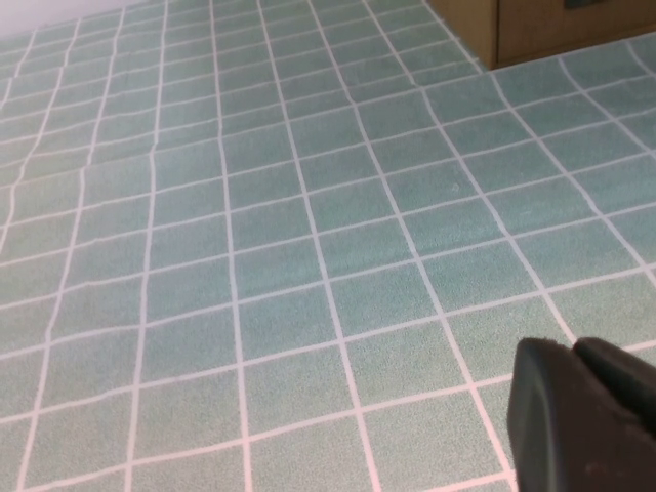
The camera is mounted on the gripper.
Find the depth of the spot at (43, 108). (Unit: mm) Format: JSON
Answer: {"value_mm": 560}
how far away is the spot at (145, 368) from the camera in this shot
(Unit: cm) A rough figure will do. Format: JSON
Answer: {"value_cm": 31}
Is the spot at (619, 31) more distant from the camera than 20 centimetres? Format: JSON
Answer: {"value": true}
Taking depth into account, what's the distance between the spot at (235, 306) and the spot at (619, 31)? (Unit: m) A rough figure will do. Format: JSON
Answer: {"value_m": 0.35}
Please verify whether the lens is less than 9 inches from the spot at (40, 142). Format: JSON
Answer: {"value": false}
